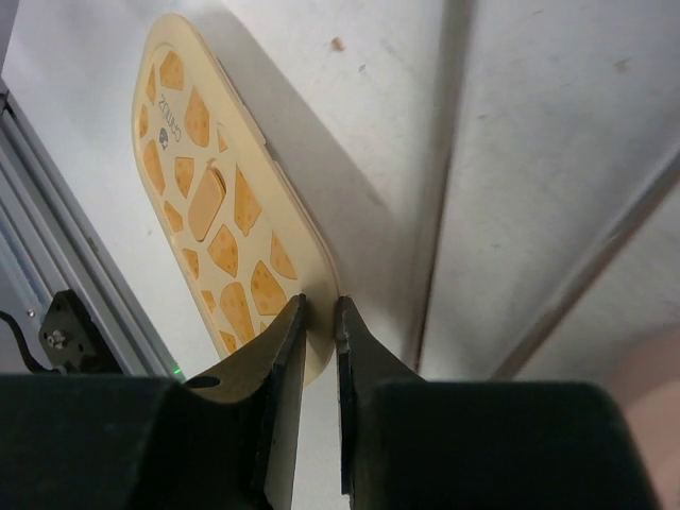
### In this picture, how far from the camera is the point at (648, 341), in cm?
About 13 centimetres from the camera.

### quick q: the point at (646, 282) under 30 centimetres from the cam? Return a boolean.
true

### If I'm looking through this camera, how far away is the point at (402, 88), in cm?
Somewhere near 16 centimetres.

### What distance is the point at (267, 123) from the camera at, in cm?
Somewhere near 20 centimetres.

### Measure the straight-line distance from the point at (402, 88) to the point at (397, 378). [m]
About 0.13 metres apart.

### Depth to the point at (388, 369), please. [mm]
About 84 millimetres from the camera.

